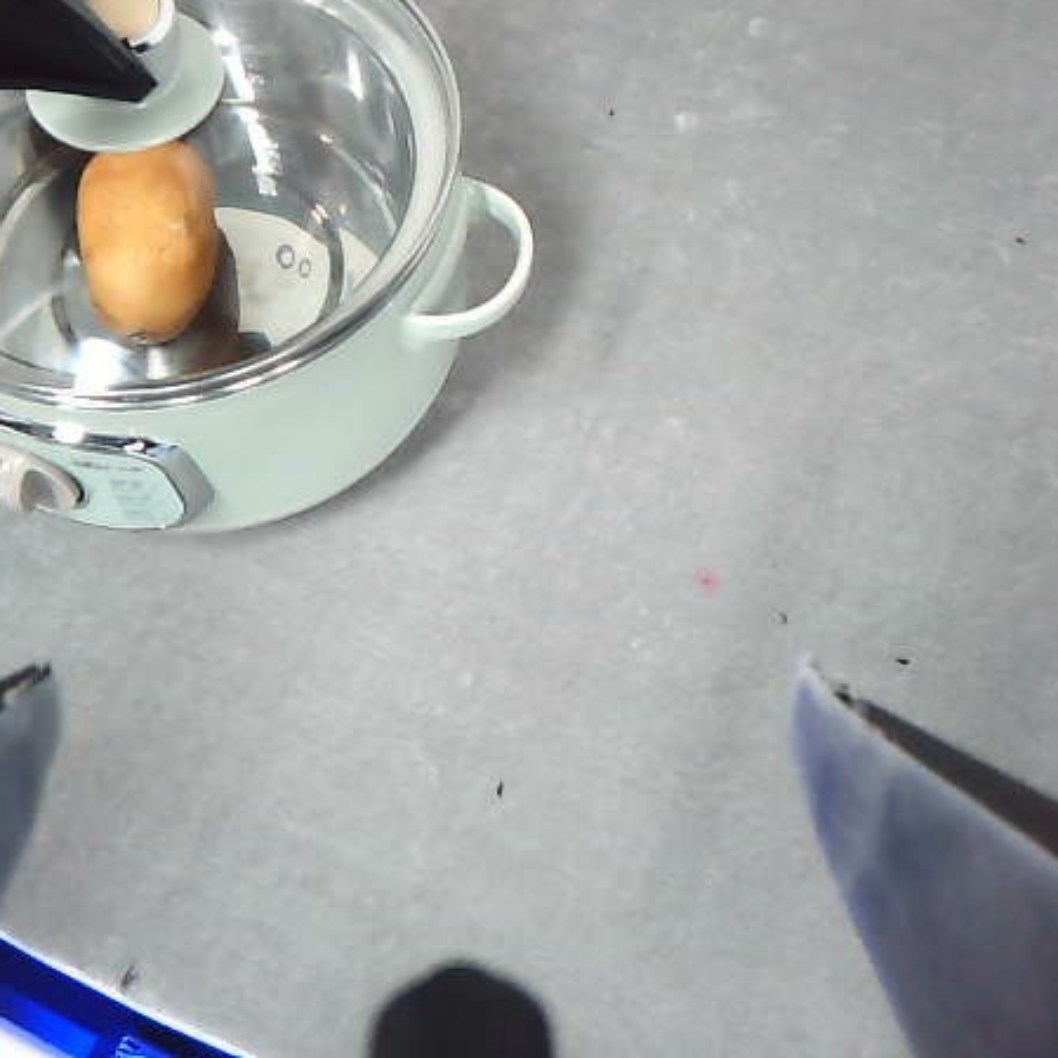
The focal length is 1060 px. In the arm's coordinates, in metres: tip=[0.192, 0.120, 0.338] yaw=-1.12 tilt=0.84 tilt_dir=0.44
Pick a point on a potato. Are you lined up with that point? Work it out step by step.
Potato: at (149, 241)
Going straight down, the gripper lands at: (428, 923)
Error right in the image ~ -0.119 m
Error up in the image ~ 0.246 m
Image right, in the arm's axes = (cos(yaw), sin(yaw)) = (cos(-1.12), sin(-1.12)) = (0.436, -0.900)
Image up, in the arm's axes = (-sin(yaw), cos(yaw)) = (0.900, 0.436)
Move = error right * image right + error up * image up = -0.119 * (0.436, -0.900) + 0.246 * (0.900, 0.436) = (0.170, 0.214) m
Goal = tip + move = (0.192, 0.120) + (0.170, 0.214) = (0.362, 0.334) m
Length of the move = sqrt(0.170**2 + 0.214**2) = 0.273 m
Lined up (within 0.02 m)? 0.273 >= 0.02, so no
